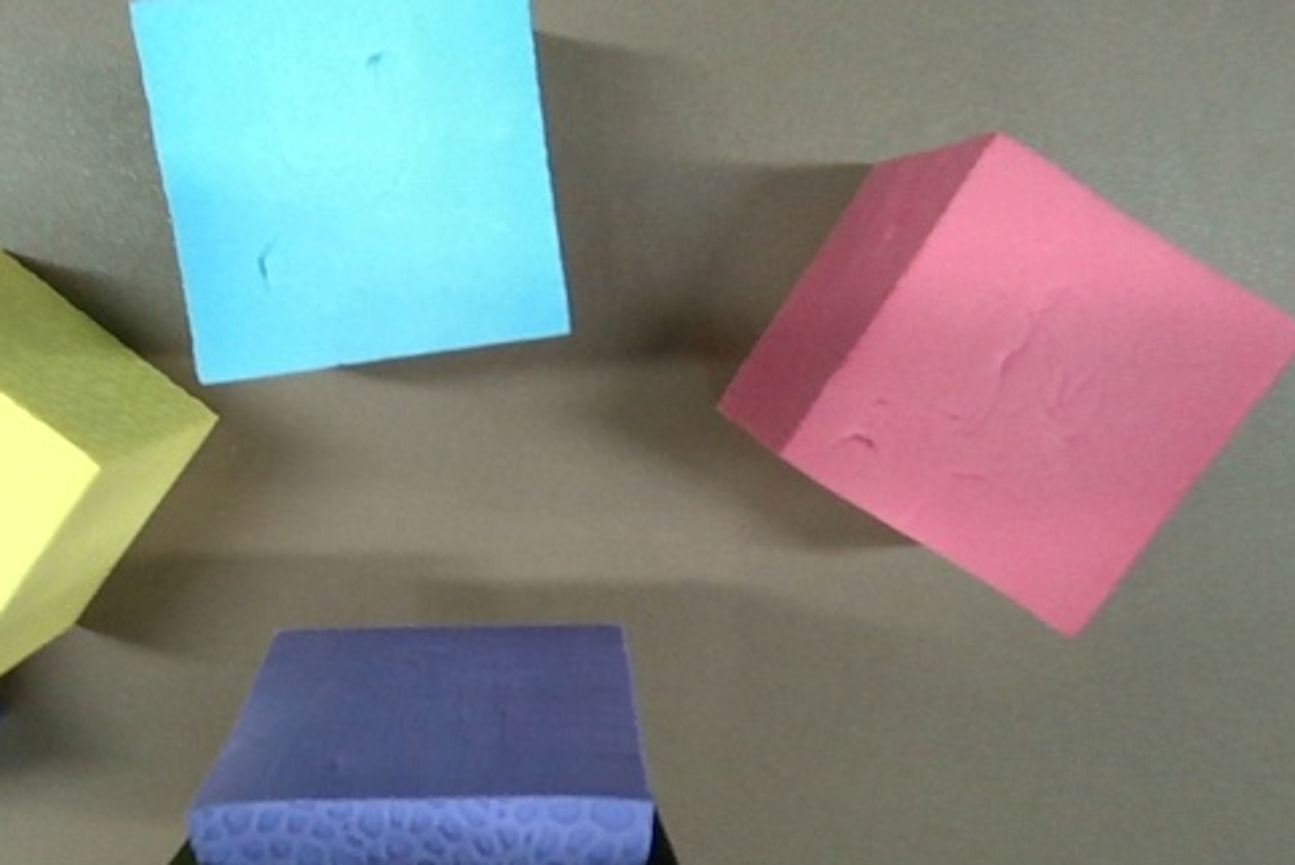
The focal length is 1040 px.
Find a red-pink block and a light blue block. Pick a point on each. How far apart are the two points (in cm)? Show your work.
Red-pink block: at (1002, 365), depth ≈ 16.3 cm
Light blue block: at (346, 111), depth ≈ 15.9 cm
Difference across the image ≈ 11.0 cm
Depth difference = 16.3 - 15.9 = 0.4 cm
Distance = √(difference across the image² + depth difference²) = √(11.0² + 0.4²) = 11.0 cm
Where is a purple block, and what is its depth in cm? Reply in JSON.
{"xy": [424, 812], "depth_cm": 13.0}
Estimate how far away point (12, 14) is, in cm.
21.4
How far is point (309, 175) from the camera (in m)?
0.161
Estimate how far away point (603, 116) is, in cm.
21.4
